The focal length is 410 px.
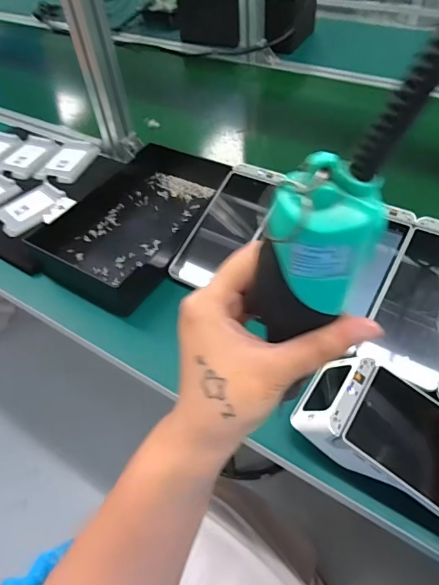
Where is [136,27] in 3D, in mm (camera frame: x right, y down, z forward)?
(-219, -701, 1099)

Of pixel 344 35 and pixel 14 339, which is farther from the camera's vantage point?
pixel 14 339

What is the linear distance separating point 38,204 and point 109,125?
6.73 inches

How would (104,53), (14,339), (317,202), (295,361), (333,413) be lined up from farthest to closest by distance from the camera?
(14,339), (104,53), (333,413), (295,361), (317,202)

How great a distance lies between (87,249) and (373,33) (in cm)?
89.1

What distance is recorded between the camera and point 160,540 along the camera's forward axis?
0.237m

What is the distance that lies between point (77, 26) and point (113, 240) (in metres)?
0.292

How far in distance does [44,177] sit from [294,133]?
48.9cm

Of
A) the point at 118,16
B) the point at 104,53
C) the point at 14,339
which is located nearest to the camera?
the point at 104,53

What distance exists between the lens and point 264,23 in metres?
0.888

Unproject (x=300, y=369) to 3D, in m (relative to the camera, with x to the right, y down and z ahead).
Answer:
(0.037, 0.036, 0.192)

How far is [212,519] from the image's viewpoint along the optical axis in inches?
22.54

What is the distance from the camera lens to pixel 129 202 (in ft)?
2.054

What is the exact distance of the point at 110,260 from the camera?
55.2 cm

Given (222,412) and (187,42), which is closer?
(222,412)

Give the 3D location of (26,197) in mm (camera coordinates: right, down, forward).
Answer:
(-299, -147, 645)

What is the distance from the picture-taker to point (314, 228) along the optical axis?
0.145 metres

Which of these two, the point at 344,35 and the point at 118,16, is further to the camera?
the point at 118,16

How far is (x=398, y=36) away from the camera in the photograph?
97.2 centimetres

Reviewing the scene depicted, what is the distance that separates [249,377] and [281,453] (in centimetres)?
22.4

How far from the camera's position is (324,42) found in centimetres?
99.8

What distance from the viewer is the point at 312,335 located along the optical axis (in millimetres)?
190

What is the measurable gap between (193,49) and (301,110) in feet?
1.300
